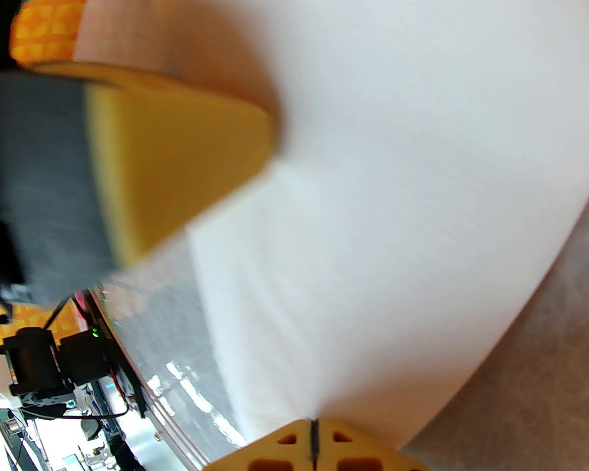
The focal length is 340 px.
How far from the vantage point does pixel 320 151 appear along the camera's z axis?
8.0cm

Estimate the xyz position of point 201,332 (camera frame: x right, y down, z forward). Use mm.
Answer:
(-43, 44, 148)

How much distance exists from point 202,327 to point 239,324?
0.03m

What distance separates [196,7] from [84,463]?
336.2 centimetres

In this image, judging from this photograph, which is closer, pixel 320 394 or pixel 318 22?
pixel 318 22

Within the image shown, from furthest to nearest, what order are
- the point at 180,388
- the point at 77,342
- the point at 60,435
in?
the point at 60,435 > the point at 77,342 > the point at 180,388

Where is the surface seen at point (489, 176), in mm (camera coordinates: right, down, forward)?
(36, -11, 54)

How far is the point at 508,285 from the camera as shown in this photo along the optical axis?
0.06 meters

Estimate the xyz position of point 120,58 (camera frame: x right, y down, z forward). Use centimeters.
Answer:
(-12.3, -12.7, 18.7)

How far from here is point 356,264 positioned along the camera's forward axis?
0.08m

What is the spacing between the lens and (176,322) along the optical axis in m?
0.17

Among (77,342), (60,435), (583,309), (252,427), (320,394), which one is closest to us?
(583,309)

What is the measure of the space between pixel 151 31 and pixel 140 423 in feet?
1.43

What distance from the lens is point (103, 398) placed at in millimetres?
642

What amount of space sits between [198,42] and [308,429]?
0.14 m

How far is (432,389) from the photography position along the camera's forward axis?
0.07m

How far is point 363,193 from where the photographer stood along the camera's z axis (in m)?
0.07

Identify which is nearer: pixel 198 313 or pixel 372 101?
pixel 372 101

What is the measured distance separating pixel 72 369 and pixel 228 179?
36.9 centimetres

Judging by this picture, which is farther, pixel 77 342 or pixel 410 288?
pixel 77 342

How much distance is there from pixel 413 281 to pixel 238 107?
51 mm

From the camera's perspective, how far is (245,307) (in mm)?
116

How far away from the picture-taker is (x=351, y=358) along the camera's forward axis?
8.4 cm
